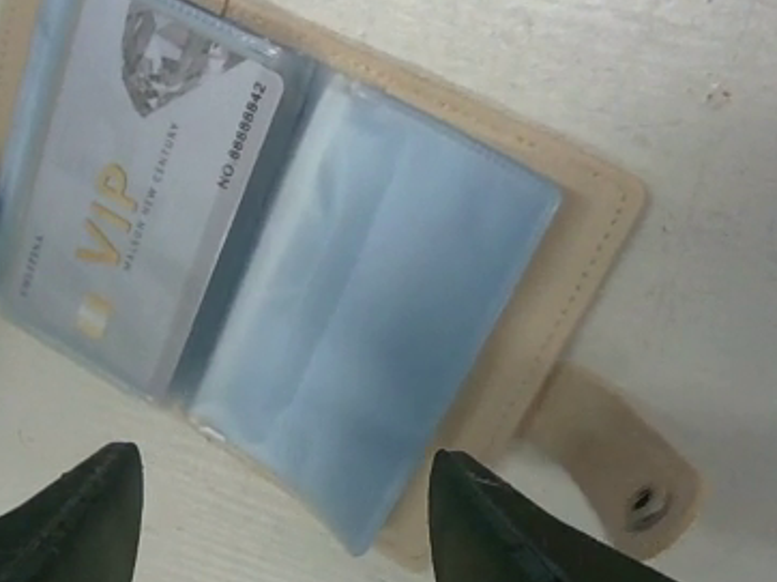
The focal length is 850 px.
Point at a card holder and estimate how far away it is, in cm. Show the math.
Location: (363, 306)
Opposite edges: (247, 458), (422, 75)
Size in pixels = √((422 − 247)² + (458 − 75)²) = 421 px
True size ≈ 10.6 cm
Distance = focal length × true size ÷ size in pixels = 850 × 10.6 ÷ 421 = 21.4 cm
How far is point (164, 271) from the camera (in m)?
0.214
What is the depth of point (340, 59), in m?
0.190
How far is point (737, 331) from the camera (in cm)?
17.3
